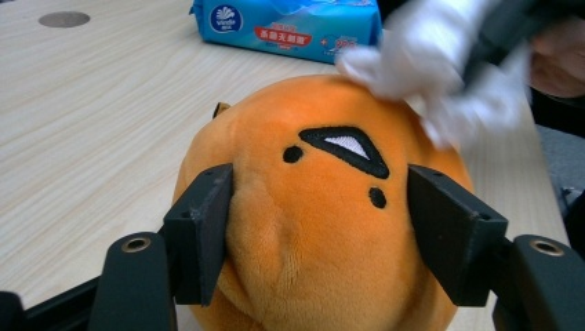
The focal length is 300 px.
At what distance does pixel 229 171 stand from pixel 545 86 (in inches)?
8.71

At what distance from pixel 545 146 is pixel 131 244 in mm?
1796

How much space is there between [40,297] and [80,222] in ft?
0.136

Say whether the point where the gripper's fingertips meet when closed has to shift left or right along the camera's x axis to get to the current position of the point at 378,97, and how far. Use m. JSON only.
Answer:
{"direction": "right", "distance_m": 0.018}

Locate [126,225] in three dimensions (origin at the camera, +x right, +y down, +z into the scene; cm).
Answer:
(-9.5, 3.4, 17.1)

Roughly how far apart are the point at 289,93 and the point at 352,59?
0.029 metres

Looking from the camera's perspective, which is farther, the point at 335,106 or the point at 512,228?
the point at 512,228

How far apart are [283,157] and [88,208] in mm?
149

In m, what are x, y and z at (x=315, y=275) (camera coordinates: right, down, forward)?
(0.006, 0.027, 0.074)

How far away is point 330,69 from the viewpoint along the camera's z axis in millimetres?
329

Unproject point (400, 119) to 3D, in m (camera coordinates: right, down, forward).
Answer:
(0.035, -0.015, 0.097)

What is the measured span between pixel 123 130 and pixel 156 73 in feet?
0.279

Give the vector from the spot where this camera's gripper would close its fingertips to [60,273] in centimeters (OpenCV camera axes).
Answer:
(-12.6, 4.7, 3.5)

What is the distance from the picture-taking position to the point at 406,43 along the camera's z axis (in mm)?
84

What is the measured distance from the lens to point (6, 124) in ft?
0.707

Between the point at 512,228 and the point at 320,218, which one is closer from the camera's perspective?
the point at 320,218

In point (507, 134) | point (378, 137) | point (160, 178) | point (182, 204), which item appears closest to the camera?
point (182, 204)

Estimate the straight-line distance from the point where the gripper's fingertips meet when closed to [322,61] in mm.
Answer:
253

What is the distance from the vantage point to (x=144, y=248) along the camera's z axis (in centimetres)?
6.4

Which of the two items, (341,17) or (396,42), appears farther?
(341,17)

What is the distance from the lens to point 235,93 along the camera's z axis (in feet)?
0.909

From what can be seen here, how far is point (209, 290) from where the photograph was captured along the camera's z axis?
2.89 inches

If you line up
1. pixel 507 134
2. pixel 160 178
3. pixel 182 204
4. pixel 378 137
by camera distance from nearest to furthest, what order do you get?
pixel 182 204 < pixel 378 137 < pixel 160 178 < pixel 507 134

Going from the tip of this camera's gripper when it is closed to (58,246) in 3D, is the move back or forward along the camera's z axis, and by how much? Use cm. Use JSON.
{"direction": "forward", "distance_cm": 4.4}

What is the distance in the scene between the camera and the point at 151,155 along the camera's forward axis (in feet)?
0.693

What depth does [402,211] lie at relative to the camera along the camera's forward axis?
0.088m

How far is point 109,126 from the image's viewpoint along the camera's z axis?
22.7cm
